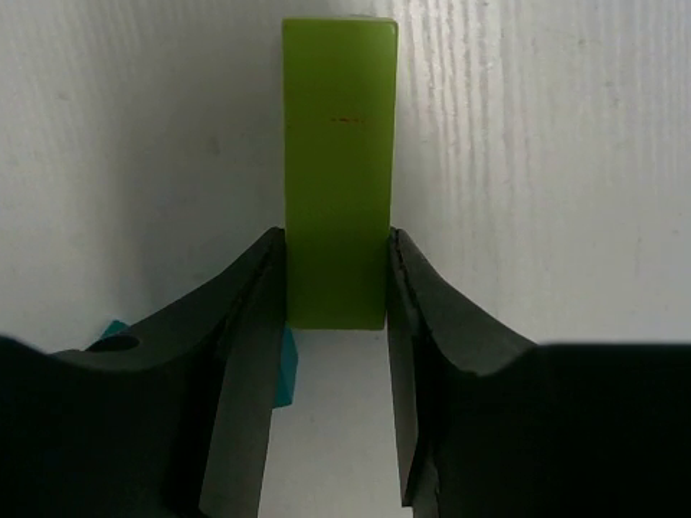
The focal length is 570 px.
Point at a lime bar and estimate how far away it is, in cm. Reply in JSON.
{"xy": [340, 61], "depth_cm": 12.3}
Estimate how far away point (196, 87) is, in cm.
15.7
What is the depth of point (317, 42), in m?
0.122
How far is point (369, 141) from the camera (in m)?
0.128
